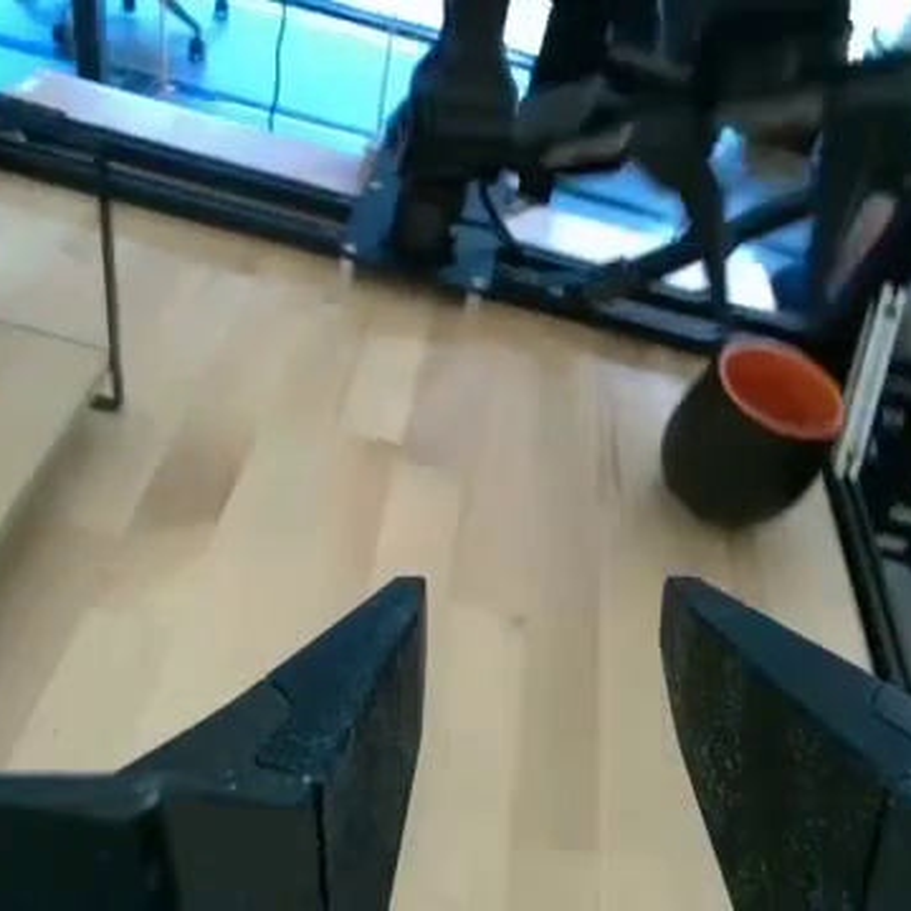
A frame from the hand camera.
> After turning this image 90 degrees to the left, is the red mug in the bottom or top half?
top
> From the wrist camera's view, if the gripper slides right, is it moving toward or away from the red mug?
toward
